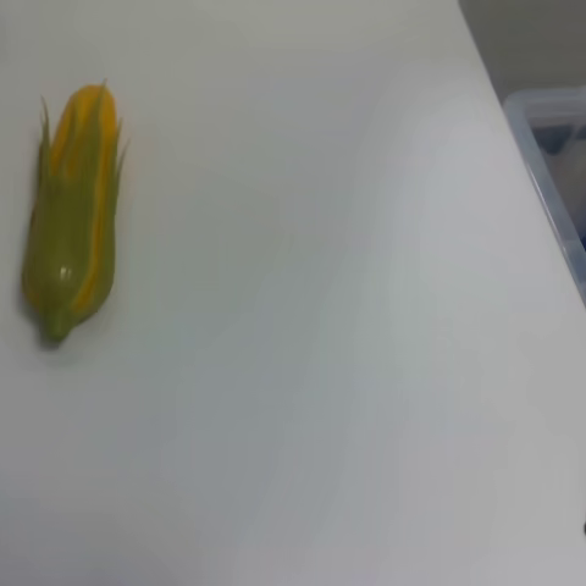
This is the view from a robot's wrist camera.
**Question:** The corn cob at pixel column 72, row 244: nearer than 40 centimeters to the end effector's fingertips?
**Answer:** Yes

